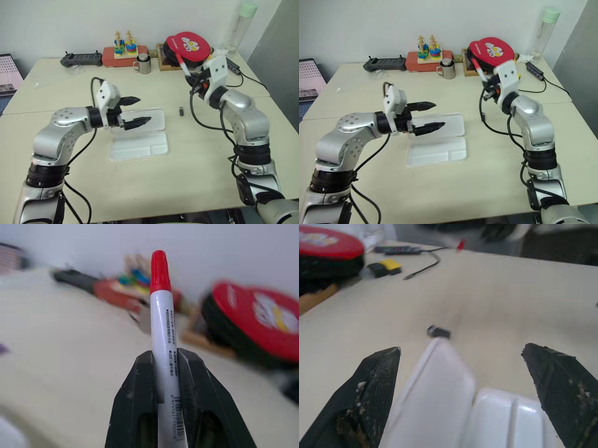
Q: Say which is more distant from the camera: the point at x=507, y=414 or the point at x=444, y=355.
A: the point at x=507, y=414
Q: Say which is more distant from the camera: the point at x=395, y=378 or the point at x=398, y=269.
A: the point at x=398, y=269
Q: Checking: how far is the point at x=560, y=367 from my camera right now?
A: around 7.2 cm
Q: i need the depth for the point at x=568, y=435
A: around 6.6 cm
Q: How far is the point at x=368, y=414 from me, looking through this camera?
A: around 6.3 cm
